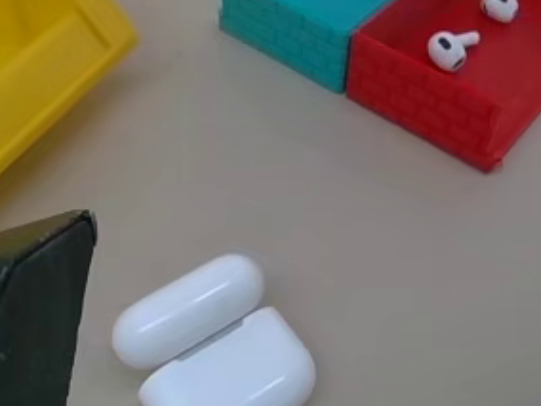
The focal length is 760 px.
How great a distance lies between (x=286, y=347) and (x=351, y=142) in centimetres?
10.5

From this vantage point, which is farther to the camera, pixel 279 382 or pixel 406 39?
pixel 406 39

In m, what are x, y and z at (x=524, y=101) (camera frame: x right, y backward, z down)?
(0.109, -0.321, -0.043)

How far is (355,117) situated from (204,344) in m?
0.128

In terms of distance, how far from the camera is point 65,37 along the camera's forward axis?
11.24 inches

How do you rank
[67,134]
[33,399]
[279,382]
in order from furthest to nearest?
1. [67,134]
2. [279,382]
3. [33,399]

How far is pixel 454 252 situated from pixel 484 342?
0.037 meters

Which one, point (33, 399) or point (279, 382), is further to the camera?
point (279, 382)

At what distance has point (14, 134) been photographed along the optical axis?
10.65 inches

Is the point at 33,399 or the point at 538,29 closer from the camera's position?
the point at 33,399

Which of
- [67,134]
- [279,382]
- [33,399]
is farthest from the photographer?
[67,134]

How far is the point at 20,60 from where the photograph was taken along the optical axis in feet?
0.897

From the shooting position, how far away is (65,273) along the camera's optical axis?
90 mm

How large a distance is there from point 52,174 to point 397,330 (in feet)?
0.473

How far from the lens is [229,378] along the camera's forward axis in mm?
229

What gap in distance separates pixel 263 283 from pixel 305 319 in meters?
0.021

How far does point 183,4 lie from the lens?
36.3 cm

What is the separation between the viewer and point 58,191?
0.287 metres

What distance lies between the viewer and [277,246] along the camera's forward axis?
275mm

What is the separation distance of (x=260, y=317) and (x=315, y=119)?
10.6cm

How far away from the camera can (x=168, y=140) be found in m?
0.306

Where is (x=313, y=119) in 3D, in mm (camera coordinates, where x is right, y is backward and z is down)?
(18, -317, -35)

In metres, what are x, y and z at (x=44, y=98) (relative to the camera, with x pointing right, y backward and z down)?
(-0.084, -0.279, -0.039)
